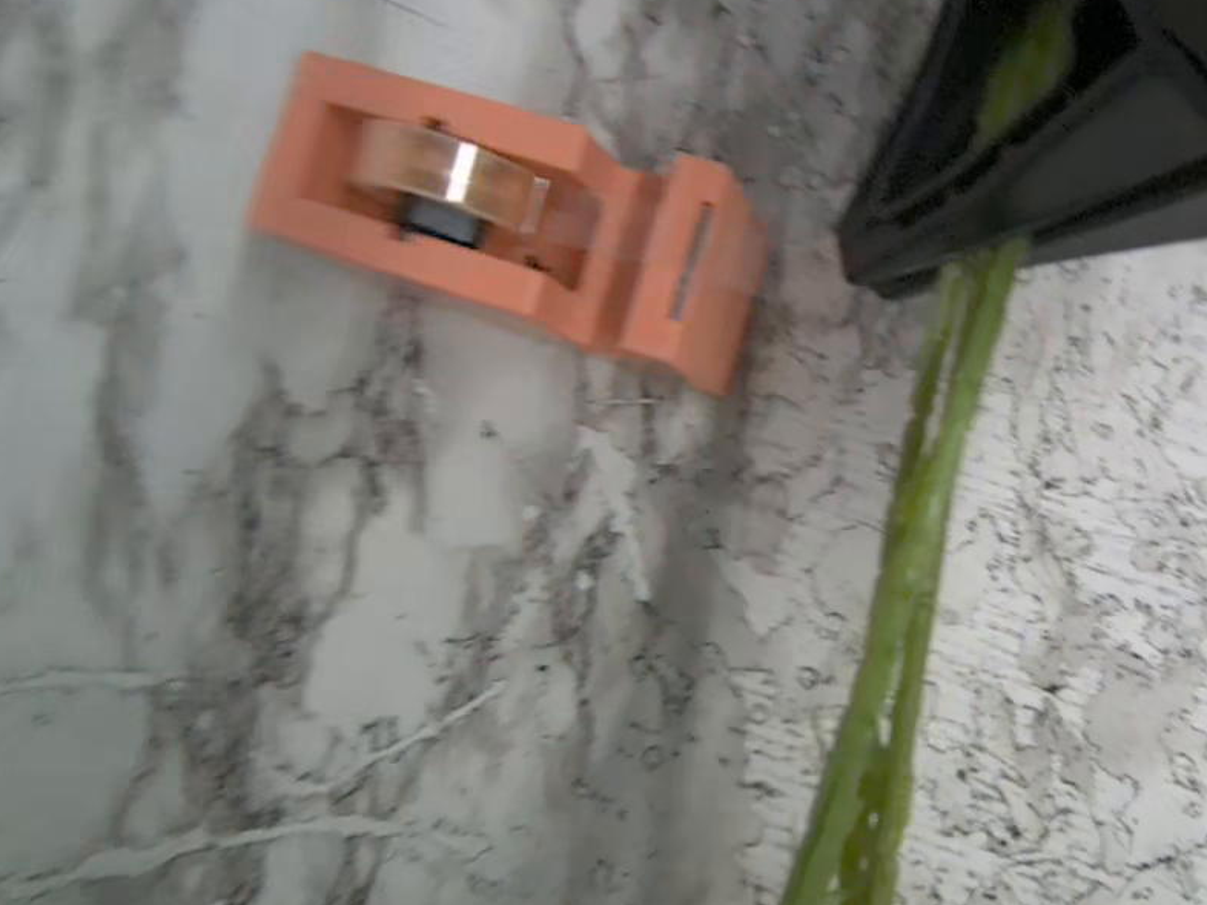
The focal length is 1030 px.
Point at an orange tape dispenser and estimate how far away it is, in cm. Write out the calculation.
Position in the image: (458, 192)
Endpoints: (486, 307), (550, 120)
Apparent span = √((550 - 486)² + (307 - 120)²) = 198 px
True span ≈ 4.2 cm
Distance from the camera = focal length · true span / apparent span = 1030 · 4.2 / 198 = 21.8 cm
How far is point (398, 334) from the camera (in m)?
0.293
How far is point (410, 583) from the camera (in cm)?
28.5
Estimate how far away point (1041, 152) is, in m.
0.150
